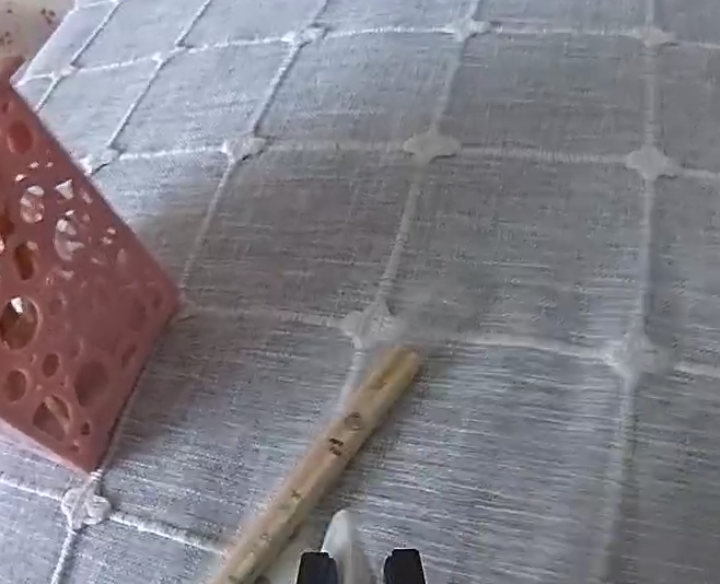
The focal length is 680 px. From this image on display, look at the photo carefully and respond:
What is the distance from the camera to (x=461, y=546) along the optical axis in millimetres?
146

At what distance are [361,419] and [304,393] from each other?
0.021m

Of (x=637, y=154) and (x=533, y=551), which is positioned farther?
(x=637, y=154)

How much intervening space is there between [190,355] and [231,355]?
0.014m

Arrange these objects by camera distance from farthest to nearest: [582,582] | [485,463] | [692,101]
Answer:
[692,101] > [485,463] > [582,582]

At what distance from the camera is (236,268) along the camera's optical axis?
21.5 cm

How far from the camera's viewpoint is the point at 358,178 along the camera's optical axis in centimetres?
22.1

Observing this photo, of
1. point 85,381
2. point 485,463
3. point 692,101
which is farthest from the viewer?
point 692,101

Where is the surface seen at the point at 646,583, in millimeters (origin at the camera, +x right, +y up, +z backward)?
(63, -62, -128)

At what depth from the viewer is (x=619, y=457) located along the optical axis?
0.147 metres

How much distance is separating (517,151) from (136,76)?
0.191 metres

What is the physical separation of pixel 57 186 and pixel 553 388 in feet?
0.449

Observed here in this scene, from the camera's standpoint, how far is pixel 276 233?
0.715 ft

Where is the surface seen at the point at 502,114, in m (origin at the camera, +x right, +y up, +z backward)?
(0.048, 0.062, -0.222)

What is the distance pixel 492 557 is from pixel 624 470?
0.037m

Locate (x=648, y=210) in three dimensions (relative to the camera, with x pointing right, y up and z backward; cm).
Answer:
(8.4, 2.6, -18.5)

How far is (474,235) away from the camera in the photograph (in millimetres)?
196

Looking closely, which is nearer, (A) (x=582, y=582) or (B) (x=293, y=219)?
(A) (x=582, y=582)

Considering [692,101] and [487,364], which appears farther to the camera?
[692,101]

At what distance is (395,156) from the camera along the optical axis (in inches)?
8.76

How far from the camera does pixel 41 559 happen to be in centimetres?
17.3

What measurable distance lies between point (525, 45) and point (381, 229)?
0.329ft

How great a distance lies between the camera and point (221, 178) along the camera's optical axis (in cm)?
24.0
